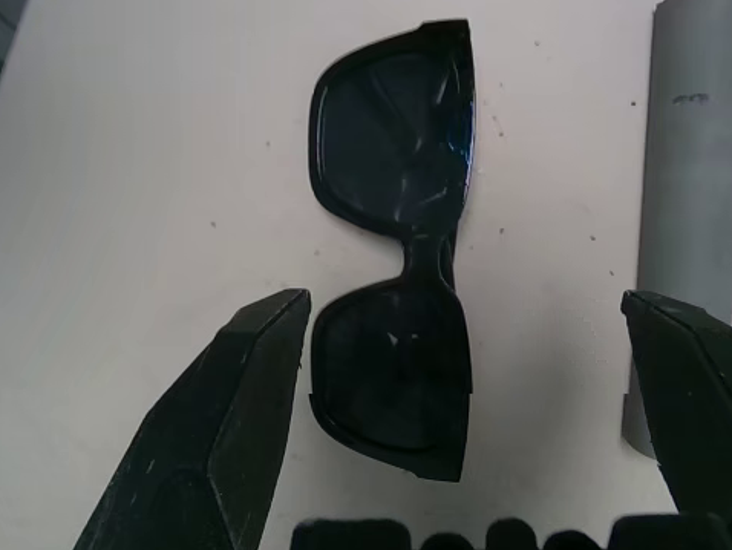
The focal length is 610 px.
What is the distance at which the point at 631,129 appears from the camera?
0.19 metres

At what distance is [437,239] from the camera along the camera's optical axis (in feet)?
0.59

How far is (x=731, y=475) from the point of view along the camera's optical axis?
79 millimetres

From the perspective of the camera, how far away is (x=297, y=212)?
0.627 feet

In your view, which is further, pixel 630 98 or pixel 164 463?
pixel 630 98

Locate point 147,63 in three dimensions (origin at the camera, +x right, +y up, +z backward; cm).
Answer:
(-6.5, 6.3, -18.2)

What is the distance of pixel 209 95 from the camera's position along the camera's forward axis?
18.5 centimetres

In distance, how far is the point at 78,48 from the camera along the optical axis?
181 mm

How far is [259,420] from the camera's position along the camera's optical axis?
9.8 cm

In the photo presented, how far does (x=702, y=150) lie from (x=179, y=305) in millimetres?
166

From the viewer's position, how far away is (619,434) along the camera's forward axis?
0.21 metres

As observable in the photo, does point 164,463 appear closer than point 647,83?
Yes

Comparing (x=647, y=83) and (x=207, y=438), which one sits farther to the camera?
(x=647, y=83)

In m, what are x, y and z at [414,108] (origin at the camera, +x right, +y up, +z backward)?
(0.015, 0.051, -0.180)

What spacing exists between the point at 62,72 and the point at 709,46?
191 millimetres

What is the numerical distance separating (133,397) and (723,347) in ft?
0.55

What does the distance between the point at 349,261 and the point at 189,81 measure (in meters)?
0.07

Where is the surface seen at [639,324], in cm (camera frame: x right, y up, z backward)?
(5.3, -0.9, -11.3)

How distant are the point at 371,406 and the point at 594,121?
11.8 centimetres

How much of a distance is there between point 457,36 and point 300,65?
1.90 inches

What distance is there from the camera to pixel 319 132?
7.31 inches
